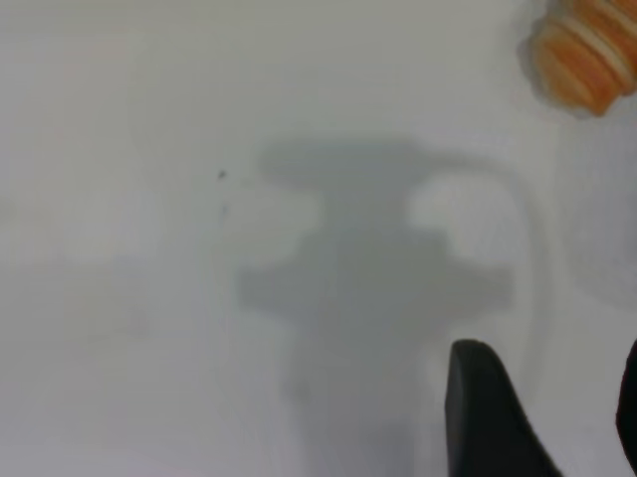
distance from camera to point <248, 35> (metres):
0.359
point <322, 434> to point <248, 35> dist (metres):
0.243
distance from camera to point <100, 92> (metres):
0.370
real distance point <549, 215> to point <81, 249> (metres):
0.280
